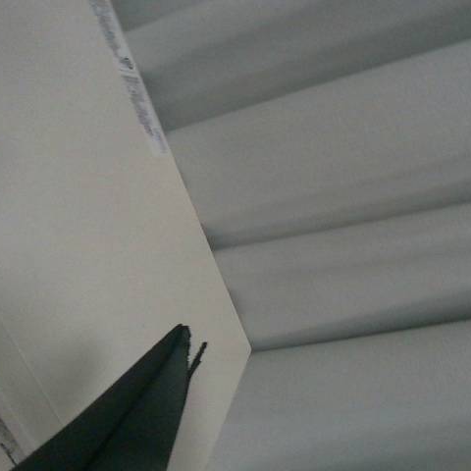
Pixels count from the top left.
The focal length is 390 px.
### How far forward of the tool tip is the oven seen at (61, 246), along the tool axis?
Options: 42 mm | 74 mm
74 mm

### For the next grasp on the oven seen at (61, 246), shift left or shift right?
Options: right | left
left

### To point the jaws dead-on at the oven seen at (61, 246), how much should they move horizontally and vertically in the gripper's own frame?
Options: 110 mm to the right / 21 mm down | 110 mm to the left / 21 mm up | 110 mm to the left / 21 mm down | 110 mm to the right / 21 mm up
110 mm to the left / 21 mm down

